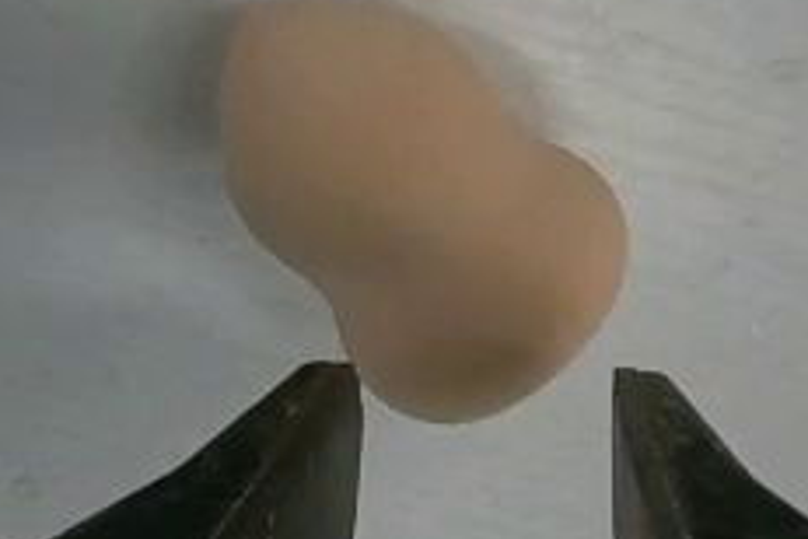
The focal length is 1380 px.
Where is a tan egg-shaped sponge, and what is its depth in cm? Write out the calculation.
Position in the image: (459, 243)
Edges: (235, 32), (564, 362)
Apparent span = √((564 − 235)² + (362 − 32)²) = 466 px
Physical span ≈ 5.6 cm
Depth = focal length × physical span / apparent span = 1380 × 5.6 / 466 = 16.6 cm
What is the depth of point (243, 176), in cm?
16.3
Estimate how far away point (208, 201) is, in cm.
18.2
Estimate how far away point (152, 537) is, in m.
0.095
